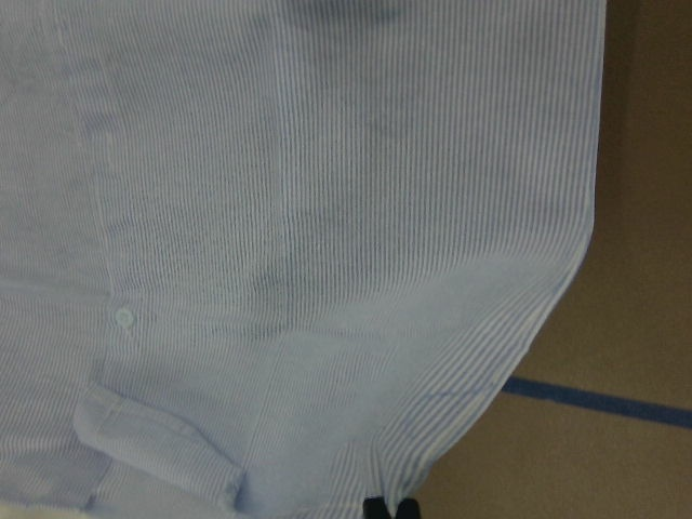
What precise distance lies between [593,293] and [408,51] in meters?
0.14

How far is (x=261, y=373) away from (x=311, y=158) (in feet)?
0.38

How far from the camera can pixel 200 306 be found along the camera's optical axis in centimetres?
27.2

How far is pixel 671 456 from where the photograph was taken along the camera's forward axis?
253 millimetres

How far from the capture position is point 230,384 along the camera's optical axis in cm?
27.2

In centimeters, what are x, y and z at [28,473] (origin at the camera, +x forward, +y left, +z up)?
(29.3, 18.8, -12.7)

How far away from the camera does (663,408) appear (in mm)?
247

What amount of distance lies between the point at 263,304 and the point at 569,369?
162mm

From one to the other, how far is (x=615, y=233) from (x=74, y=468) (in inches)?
12.66

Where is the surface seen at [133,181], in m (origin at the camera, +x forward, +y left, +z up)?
(0.268, 0.114, 0.041)

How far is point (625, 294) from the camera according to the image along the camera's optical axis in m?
0.24

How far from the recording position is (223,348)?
0.895 feet

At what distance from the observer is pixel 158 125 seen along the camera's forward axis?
258 mm

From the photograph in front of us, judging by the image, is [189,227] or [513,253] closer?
[513,253]

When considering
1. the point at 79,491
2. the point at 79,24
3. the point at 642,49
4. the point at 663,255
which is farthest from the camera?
the point at 79,491

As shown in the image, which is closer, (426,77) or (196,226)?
(426,77)

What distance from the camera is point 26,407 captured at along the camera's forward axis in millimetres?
298

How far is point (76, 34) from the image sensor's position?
25.7cm

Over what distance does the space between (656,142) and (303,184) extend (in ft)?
0.52

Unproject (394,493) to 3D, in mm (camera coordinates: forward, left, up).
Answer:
(156, -15, -74)

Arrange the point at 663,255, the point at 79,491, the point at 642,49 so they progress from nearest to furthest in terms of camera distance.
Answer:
the point at 642,49 → the point at 663,255 → the point at 79,491

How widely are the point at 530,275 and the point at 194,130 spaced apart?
0.18 metres
